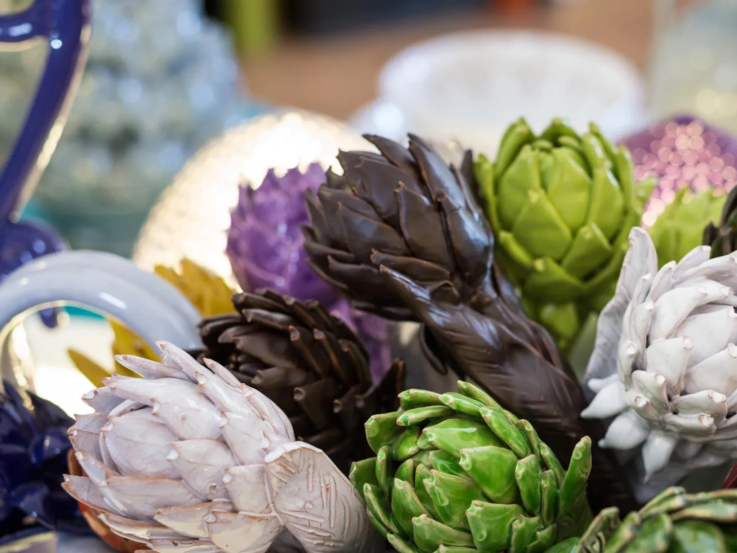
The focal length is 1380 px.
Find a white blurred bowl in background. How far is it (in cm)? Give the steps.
Location: (508, 85)
Endpoints: (380, 87), (644, 87)
Apparent size = 644 − 380 = 264 px
Actual size ≈ 24.0 cm
Distance from the camera = focal length × actual size / apparent size = 1380 × 24.0 / 264 = 125.5 cm
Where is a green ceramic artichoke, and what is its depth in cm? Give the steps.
Location: (468, 485)
Endpoints: (355, 463), (590, 518)
Apparent size = √((590 − 355)² + (518 − 463)²) = 241 px
Actual size ≈ 8.3 cm
Distance from the camera = focal length × actual size / apparent size = 1380 × 8.3 / 241 = 47.5 cm
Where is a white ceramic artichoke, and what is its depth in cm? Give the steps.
Location: (208, 470)
Endpoints: (80, 418), (374, 540)
Apparent size = √((374 − 80)² + (540 − 418)²) = 318 px
Actual size ≈ 10.6 cm
Distance from the camera = focal length × actual size / apparent size = 1380 × 10.6 / 318 = 46.0 cm
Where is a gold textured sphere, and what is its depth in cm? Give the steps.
Location: (222, 177)
Endpoints: (134, 258), (324, 116)
Apparent size = √((324 − 134)² + (258 − 116)²) = 237 px
Actual size ≈ 12.5 cm
Distance from the camera = focal length × actual size / apparent size = 1380 × 12.5 / 237 = 72.8 cm
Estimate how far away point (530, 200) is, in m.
0.54
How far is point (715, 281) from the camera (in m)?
0.48
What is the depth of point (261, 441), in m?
0.46
